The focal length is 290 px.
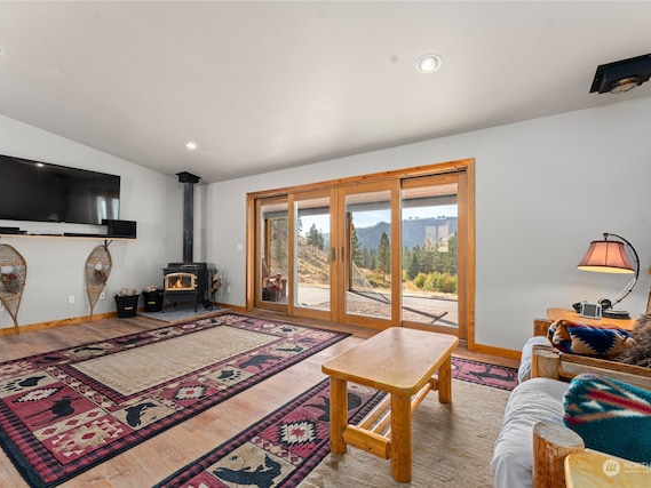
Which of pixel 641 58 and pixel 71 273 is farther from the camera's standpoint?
pixel 71 273

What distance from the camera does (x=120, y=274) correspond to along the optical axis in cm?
497

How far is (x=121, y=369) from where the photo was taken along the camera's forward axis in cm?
266

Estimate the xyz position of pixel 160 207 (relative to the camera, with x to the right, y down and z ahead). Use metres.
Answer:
(-3.22, -0.71, 5.60)

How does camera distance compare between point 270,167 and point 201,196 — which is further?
point 201,196

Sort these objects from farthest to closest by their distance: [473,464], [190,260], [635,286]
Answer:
[190,260]
[635,286]
[473,464]

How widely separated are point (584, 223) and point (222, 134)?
13.6ft

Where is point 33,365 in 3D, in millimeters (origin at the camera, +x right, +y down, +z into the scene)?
(-2821, 1172, 2754)

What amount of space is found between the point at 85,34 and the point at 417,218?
12.4 feet

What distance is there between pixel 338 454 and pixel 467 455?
713mm

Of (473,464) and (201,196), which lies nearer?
(473,464)

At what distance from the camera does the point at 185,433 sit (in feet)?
5.83

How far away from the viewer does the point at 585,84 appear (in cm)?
242

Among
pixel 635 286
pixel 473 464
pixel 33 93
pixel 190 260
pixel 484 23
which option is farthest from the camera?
pixel 190 260

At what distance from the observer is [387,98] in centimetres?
280

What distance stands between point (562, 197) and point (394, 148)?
190cm

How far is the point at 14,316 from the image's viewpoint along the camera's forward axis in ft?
12.4

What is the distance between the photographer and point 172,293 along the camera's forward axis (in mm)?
4960

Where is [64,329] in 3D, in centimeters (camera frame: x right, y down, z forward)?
(-368, 121, 402)

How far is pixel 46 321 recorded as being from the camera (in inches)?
161

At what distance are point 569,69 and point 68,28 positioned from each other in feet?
13.1

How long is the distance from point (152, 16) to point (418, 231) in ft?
11.1

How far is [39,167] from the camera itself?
3.96 metres
